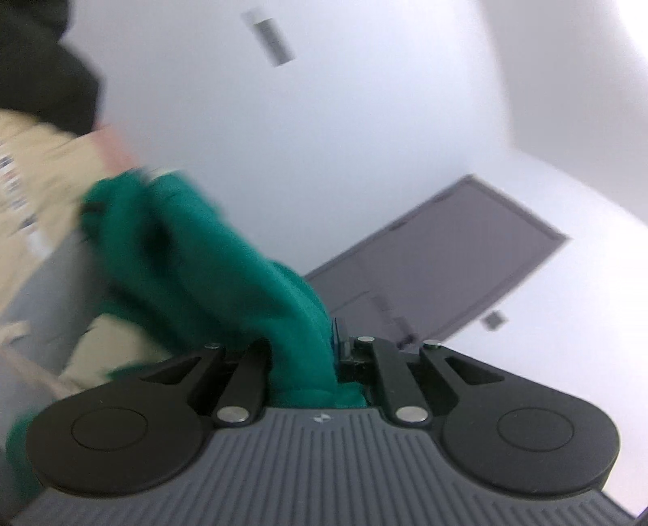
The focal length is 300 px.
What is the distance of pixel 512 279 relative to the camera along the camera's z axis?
151.5 cm

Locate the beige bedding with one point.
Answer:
[37,182]

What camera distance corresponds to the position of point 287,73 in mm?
1294

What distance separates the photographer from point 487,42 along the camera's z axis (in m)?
1.460

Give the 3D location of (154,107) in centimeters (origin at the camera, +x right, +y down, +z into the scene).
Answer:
(-82.0, -72.1, 114.8)

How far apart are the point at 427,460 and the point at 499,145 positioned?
8.487 feet

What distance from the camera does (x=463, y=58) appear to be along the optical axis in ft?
4.948

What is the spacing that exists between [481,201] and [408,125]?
78.1 centimetres

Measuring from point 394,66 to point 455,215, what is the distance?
1083 millimetres

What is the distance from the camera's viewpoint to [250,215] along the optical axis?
5.538ft

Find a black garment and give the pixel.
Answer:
(41, 61)

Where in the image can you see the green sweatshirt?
(195, 259)

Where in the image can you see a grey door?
(446,263)

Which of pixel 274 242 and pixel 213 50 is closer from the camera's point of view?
pixel 213 50

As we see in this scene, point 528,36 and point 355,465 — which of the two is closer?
point 355,465

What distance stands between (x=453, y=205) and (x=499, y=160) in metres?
0.670

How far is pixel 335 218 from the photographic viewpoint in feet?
6.274

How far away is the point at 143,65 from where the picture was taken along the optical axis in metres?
0.999

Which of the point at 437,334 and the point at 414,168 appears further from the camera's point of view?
the point at 414,168

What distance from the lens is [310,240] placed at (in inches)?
76.40

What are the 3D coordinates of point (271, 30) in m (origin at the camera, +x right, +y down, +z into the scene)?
(-0.263, -1.090, 1.130)
